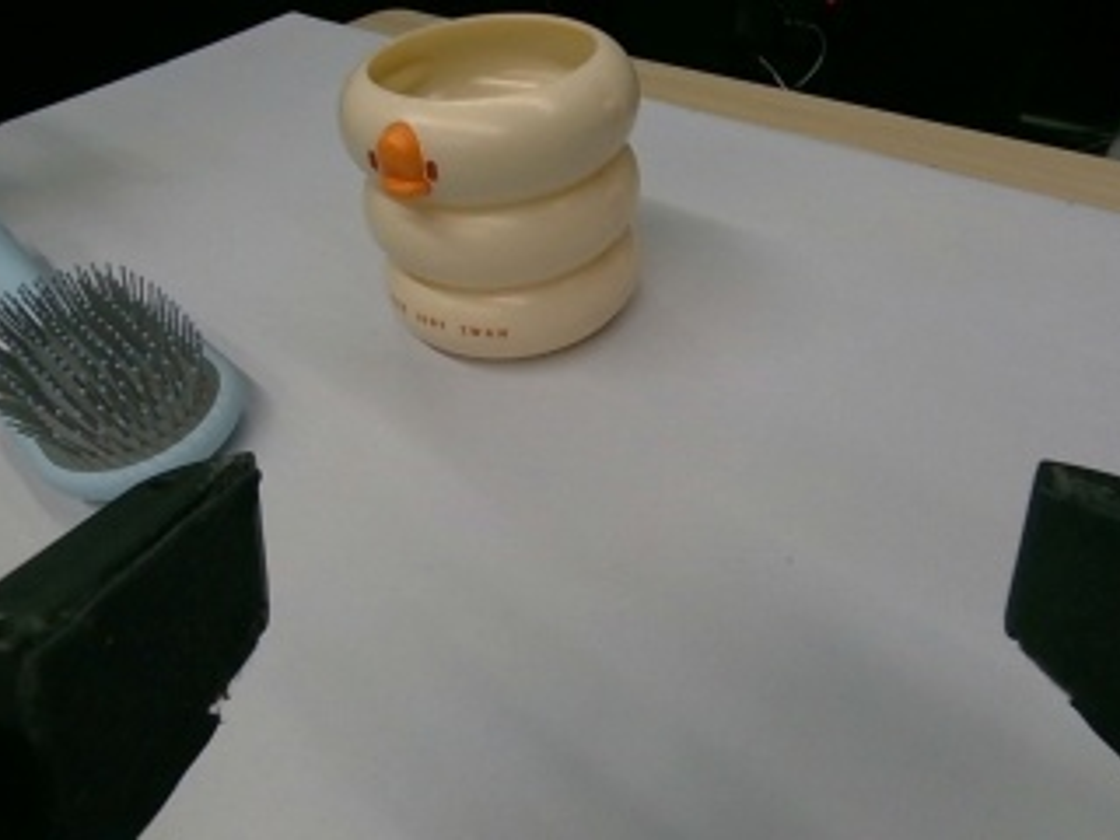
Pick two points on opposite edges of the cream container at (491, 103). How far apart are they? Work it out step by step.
Physical size ≈ 9.3 cm
Opposite edges: (369, 185), (638, 185)
Size in pixels = 638 − 369 = 269 px
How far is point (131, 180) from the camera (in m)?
0.439
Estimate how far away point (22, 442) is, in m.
0.261
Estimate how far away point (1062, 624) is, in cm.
7.8
